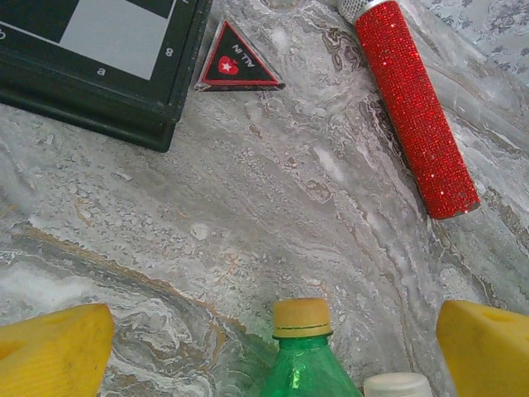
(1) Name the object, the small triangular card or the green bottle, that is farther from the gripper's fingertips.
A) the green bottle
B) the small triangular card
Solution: B)
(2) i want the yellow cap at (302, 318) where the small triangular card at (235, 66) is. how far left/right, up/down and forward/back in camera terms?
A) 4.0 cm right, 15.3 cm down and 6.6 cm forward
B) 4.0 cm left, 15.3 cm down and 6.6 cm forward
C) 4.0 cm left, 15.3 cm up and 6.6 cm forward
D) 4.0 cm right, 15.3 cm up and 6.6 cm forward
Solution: C)
